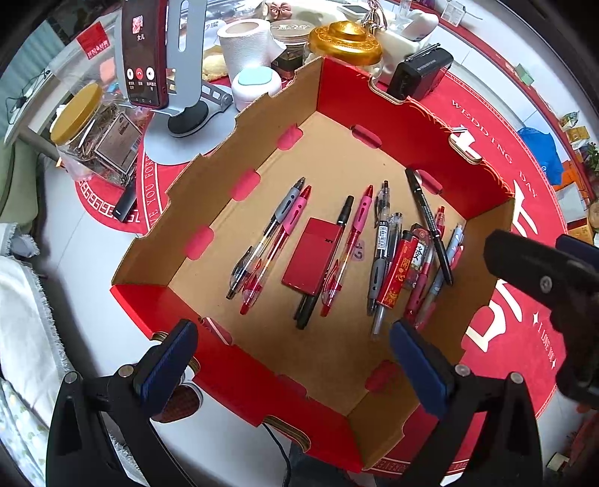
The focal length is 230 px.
Input: Depth to the cardboard tray @ (408, 124), please. [centimetres] Digits only.
Output: 18.2
Input: What's the distance from my viewpoint to the point at (287, 368)? [centimetres] Digits only.
Output: 20.8
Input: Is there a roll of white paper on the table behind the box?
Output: Yes, there is.
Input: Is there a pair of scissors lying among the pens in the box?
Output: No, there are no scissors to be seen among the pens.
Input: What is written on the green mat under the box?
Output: The mat under the box is red with white lettering, not green.
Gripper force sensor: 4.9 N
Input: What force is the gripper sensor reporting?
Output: The gripper sensor is reporting a force of 4.9 N.
Input: Check whether the distance from the camera to the pens @ (382, 247) is below 47 cm. True or false?
Output: true
